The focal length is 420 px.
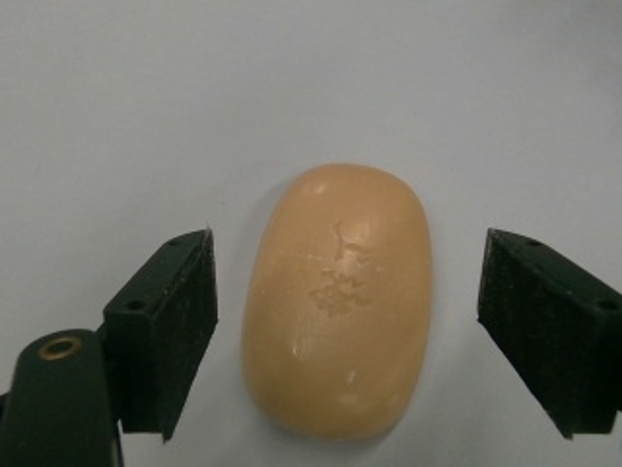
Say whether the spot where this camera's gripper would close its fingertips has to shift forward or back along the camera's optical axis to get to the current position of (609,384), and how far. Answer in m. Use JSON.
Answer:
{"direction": "back", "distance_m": 0.045}

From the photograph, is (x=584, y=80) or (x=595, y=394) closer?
(x=595, y=394)

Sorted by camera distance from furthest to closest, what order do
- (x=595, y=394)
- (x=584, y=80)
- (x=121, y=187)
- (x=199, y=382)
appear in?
(x=584, y=80) → (x=121, y=187) → (x=199, y=382) → (x=595, y=394)

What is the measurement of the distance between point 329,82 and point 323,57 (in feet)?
0.054

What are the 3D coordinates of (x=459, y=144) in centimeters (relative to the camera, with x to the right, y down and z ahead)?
(6.3, -3.7, 17.8)

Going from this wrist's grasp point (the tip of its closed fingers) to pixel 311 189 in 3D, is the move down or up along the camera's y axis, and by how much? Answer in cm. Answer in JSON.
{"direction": "up", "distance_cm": 2.1}

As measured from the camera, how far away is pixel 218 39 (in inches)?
8.09

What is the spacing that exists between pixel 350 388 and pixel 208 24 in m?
0.186

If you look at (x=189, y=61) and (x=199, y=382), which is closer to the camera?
(x=199, y=382)

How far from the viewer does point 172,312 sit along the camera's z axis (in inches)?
2.84

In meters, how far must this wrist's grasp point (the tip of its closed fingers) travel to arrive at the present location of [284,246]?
0.025

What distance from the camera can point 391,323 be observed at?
12.1 cm

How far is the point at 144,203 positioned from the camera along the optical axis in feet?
0.539

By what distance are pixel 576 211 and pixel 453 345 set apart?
0.248 feet

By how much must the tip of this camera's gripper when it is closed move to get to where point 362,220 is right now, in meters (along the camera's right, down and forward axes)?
(0.008, -0.010, 0.021)

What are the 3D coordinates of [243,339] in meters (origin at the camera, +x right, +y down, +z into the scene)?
(-0.020, 0.032, 0.125)

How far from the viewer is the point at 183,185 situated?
0.168 m

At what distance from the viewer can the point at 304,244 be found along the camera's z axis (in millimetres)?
131

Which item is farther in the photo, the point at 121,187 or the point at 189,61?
the point at 189,61

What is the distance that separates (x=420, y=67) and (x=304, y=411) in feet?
0.527

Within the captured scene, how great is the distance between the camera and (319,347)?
0.118 meters

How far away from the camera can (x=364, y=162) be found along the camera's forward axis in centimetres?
17.4

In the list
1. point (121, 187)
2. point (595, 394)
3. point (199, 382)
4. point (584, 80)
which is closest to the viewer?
point (595, 394)

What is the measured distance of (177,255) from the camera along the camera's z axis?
0.085 metres

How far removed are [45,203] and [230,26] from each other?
4.80 inches

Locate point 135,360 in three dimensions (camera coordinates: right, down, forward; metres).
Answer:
(-0.028, 0.020, 0.066)

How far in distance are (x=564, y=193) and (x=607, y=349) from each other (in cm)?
12.1
